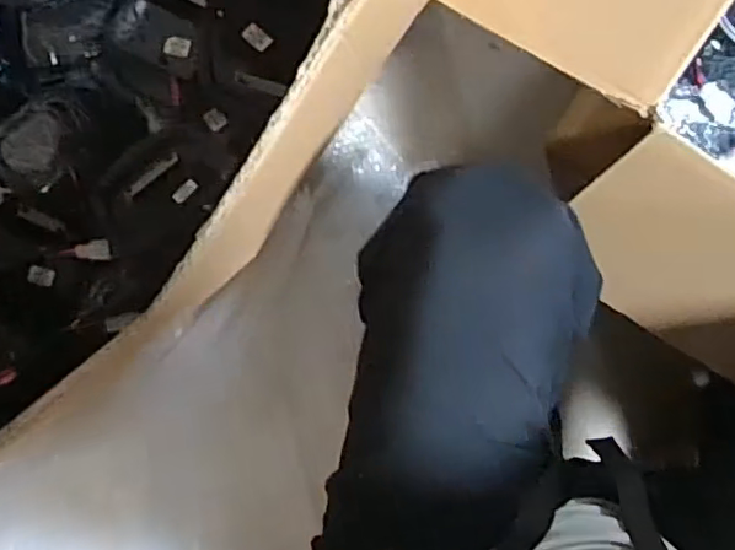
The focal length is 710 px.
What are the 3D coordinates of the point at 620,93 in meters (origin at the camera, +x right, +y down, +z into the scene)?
(0.169, -0.121, 0.454)

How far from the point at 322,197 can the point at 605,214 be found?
1.216 feet

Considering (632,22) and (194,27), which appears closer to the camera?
(632,22)

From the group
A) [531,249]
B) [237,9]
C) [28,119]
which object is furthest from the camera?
[28,119]

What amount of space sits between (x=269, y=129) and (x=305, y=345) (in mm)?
516

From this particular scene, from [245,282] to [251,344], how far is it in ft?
0.23

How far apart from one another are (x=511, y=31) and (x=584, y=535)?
369 mm

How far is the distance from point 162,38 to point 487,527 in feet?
1.57

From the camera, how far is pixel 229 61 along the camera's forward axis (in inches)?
23.77

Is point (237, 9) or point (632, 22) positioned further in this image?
point (237, 9)

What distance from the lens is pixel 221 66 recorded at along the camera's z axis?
0.61 metres

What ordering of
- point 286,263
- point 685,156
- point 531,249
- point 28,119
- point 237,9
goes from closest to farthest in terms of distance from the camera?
point 531,249 < point 685,156 < point 237,9 < point 28,119 < point 286,263

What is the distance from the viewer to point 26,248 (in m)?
0.70

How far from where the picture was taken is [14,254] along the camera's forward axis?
698 mm

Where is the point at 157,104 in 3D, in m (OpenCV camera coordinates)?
(-0.182, -0.151, 0.659)

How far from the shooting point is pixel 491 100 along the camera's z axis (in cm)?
81.9

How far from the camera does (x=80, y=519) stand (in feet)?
2.58

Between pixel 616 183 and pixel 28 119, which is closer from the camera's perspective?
pixel 616 183

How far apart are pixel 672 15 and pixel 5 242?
60.1 centimetres

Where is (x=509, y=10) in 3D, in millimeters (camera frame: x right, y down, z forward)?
(105, -195, 510)

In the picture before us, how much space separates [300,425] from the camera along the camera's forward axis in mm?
840

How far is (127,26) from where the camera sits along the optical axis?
2.094 feet

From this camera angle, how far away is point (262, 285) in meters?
0.75
